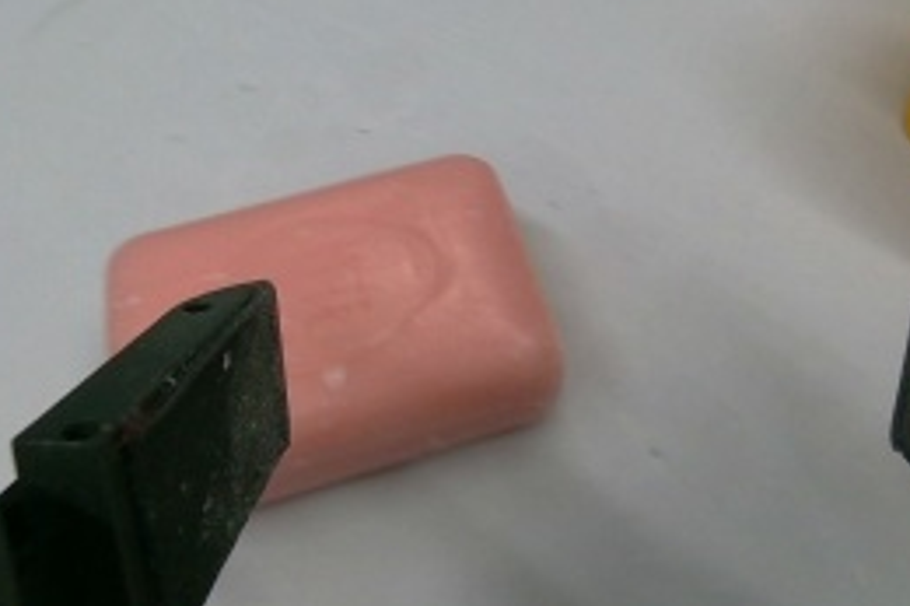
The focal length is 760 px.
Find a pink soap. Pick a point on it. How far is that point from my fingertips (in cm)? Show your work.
Where the fingertips would meet: pixel (587, 338), depth ≈ 11.2 cm
Pink soap: pixel (418, 324), depth ≈ 13.1 cm
Ahead = object depth - fingertip depth = 13.1 - 11.2 = 1.9 cm
Right of the fingertips ≈ -2.8 cm
Down from the fingertips ≈ -0.1 cm
Distance = √(ahead² + right² + down²) = √(1.9² + (-2.8)² + (-0.1)²) = 3.4 cm
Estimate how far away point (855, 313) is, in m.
0.161
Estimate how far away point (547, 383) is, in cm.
13.5
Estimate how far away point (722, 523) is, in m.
0.140
